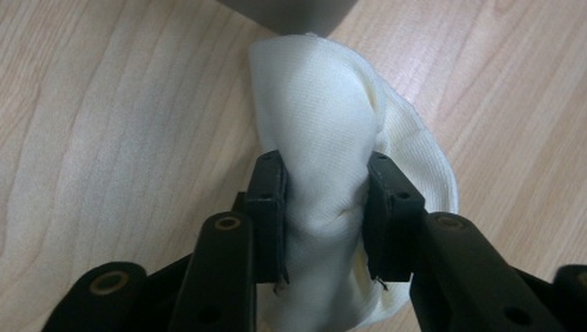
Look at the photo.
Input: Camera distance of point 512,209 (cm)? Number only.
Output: 12.5
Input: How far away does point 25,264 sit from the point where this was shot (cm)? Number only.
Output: 10.5
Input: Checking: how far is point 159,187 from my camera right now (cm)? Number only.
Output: 10.9
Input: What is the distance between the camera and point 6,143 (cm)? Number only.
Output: 10.3
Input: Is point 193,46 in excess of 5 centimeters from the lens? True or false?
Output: true
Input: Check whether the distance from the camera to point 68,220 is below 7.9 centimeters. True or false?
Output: false
